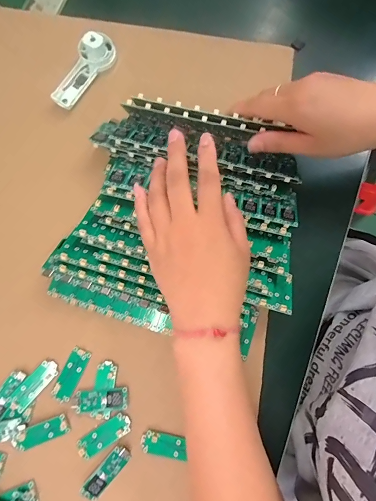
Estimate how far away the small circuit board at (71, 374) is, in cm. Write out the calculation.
Endpoints: (84, 349), (58, 400)
True span ~ 5.5 cm
Span in the image = sqrt((84 - 58)**2 + (400 - 349)**2) = 57 px
Focal length ~ 320 px
Distance = focal length * true span / span in the image = 320 * 5.5 / 57 = 30.9 cm
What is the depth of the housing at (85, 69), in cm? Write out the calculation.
Endpoints: (106, 35), (66, 109)
True span ~ 9.5 cm
Span in the image = sqrt((106 - 66)**2 + (109 - 35)**2) = 84 px
Distance = focal length * true span / span in the image = 320 * 9.5 / 84 = 36.2 cm
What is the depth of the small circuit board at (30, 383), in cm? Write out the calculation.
Endpoints: (55, 361), (12, 409)
True span ~ 6.0 cm
Span in the image = sqrt((55 - 12)**2 + (409 - 361)**2) = 64 px
Distance = focal length * true span / span in the image = 320 * 6.0 / 64 = 30.0 cm
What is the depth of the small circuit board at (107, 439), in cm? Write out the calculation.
Endpoints: (78, 453), (130, 418)
True span ~ 5.7 cm
Span in the image = sqrt((130 - 78)**2 + (453 - 418)**2) = 63 px
Distance = focal length * true span / span in the image = 320 * 5.7 / 63 = 29.0 cm
